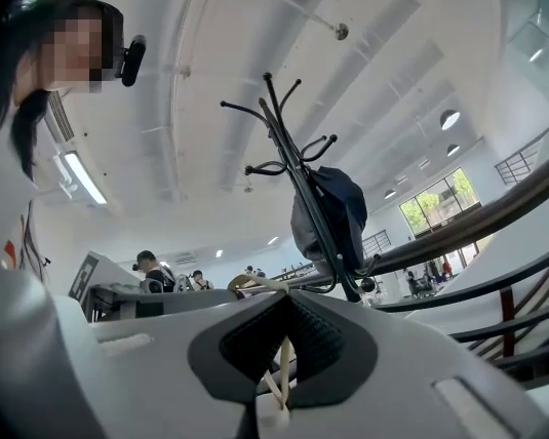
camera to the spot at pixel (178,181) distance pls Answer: About 302.1 centimeters.
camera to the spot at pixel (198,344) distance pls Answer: About 5.0 centimeters.
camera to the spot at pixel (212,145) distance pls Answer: About 274.3 centimeters.
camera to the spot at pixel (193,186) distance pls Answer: About 342.6 centimeters.
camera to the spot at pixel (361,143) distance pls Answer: About 367.0 centimeters.
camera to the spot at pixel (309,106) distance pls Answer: About 264.0 centimeters.
